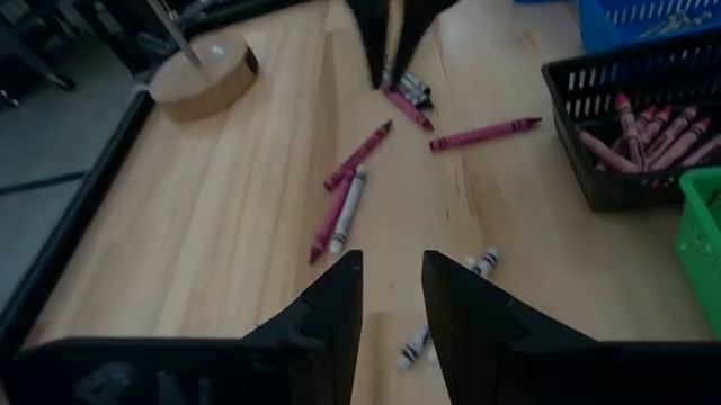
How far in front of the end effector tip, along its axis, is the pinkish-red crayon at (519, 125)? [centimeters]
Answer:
Something like 20.6 cm.
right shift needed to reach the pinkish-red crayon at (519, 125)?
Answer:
Yes.
